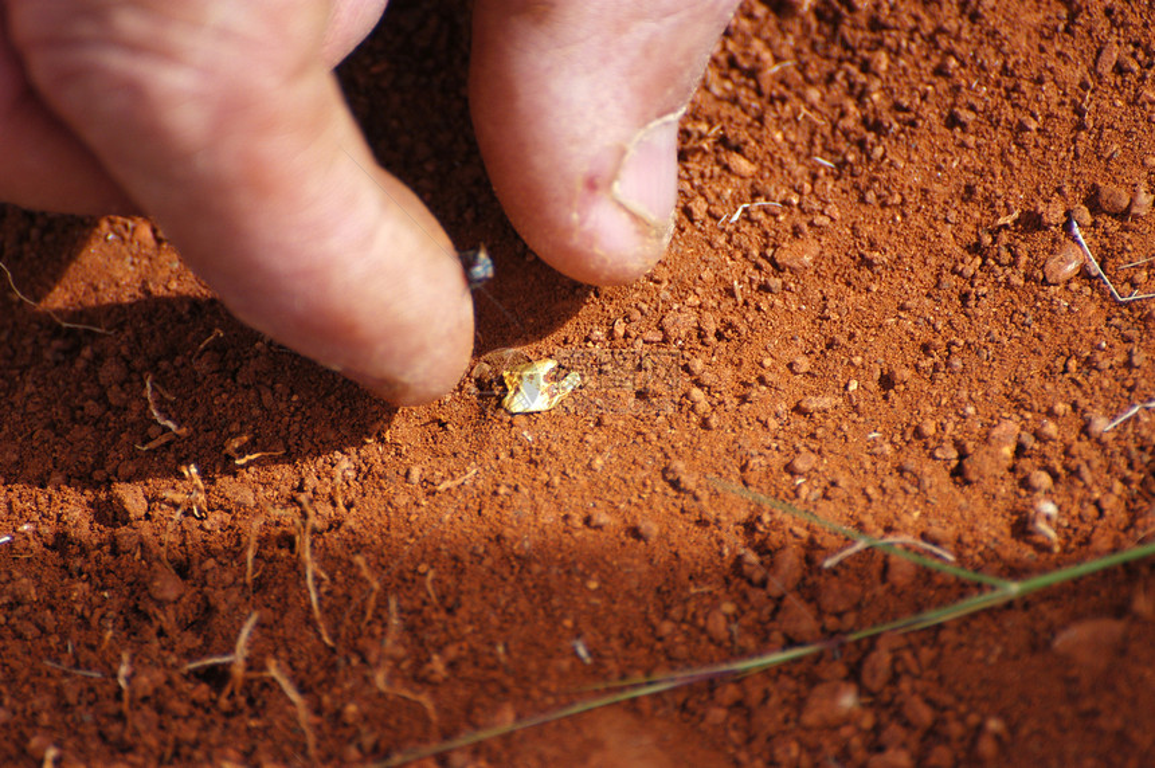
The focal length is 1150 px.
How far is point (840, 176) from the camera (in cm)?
12.9
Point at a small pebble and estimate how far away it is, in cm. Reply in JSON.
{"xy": [1091, 642], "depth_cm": 9.5}
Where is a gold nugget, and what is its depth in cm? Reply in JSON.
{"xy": [535, 387], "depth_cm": 12.1}
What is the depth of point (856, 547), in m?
0.104
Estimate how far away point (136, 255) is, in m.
0.134
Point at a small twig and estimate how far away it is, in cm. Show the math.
Location: (309, 564)
Edge pixels: (301, 494), (327, 645)
Size in the image = √((327 - 301)² + (645 - 494)²) = 153 px
Real size ≈ 1.5 cm
Distance from the camera = focal length × real size / size in the image = 1150 × 1.5 / 153 = 11.3 cm
